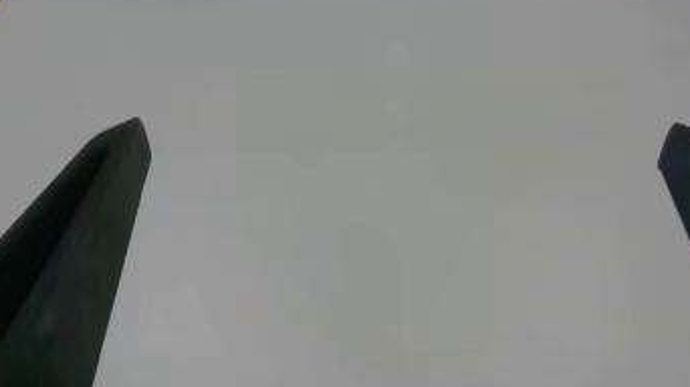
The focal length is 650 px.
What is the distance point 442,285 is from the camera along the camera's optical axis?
0.884 ft

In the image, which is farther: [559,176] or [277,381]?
[559,176]

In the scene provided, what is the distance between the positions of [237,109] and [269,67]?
0.043 m

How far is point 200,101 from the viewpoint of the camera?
14.18 inches

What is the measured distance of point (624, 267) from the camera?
0.904 ft

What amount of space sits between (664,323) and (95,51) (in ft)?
1.118

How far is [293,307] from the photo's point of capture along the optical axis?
263mm

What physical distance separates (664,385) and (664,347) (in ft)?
0.056

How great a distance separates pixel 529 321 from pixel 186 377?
13.2 cm

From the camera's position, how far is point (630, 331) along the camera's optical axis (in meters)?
0.253

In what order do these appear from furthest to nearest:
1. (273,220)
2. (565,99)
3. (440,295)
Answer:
(565,99) > (273,220) > (440,295)

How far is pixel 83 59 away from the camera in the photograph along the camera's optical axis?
0.391 meters

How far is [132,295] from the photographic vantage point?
26.8 cm

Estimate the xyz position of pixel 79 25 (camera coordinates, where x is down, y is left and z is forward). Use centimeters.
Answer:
(-10.9, 17.1, 41.8)

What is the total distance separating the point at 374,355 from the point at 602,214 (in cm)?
12.8

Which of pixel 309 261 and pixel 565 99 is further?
pixel 565 99

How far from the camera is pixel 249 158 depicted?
0.326 m

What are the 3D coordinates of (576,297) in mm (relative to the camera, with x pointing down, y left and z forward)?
(42, -94, 265)

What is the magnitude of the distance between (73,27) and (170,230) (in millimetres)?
202

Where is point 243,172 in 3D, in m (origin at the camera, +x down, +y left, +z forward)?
(-0.011, 0.050, 0.319)

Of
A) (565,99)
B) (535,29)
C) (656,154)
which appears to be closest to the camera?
(656,154)

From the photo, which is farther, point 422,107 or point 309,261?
point 422,107

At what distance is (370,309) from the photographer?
262mm
